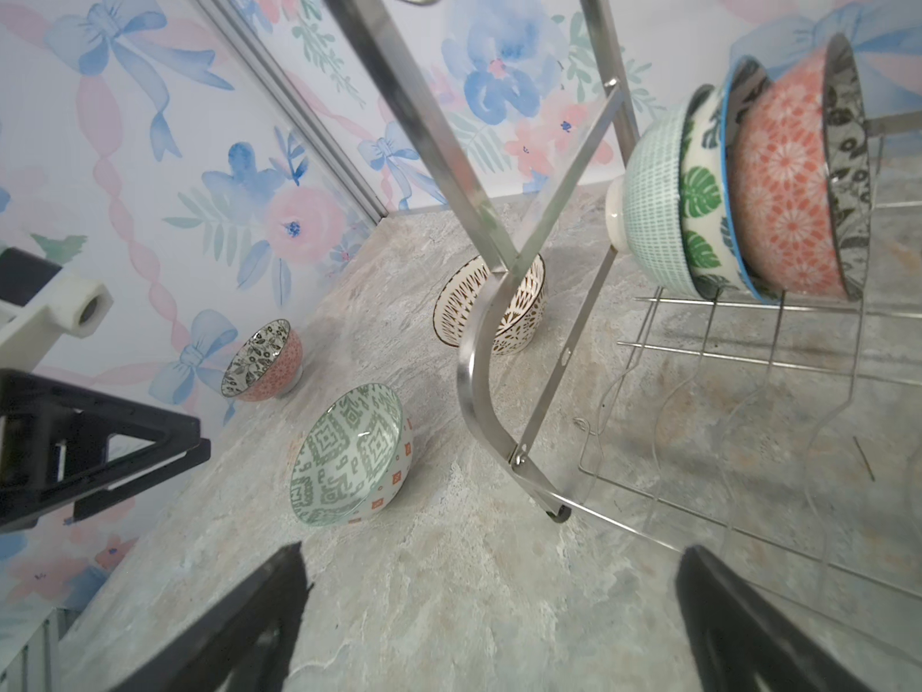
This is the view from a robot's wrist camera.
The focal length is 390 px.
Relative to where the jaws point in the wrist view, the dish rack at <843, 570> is 8.8 cm down.
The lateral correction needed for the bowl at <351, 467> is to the left.
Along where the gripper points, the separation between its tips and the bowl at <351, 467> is 22.4 cm.
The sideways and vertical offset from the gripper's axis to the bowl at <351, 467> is 13.2 cm left and 17.7 cm down.
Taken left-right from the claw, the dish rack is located 17.2 cm right.
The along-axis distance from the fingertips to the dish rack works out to 5.8 cm.
